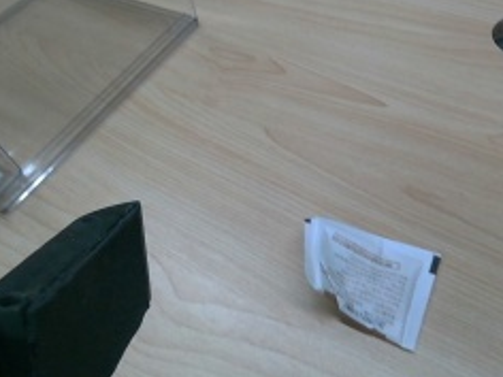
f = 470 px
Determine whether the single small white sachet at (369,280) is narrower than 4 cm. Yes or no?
No

